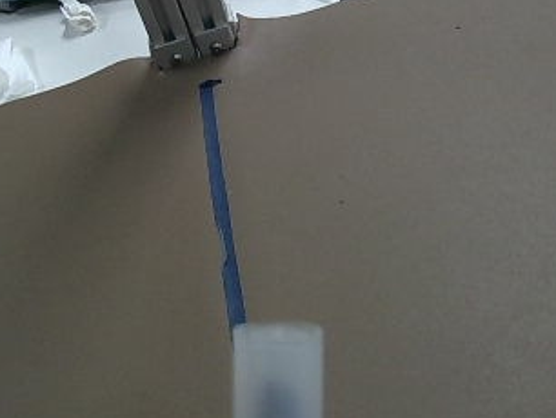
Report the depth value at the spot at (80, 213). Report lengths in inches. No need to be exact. 22
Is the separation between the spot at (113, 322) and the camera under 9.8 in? no
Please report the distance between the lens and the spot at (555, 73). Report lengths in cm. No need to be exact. 55
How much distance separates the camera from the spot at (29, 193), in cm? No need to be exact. 59
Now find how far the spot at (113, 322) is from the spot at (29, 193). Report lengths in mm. 152
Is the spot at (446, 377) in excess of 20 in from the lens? no
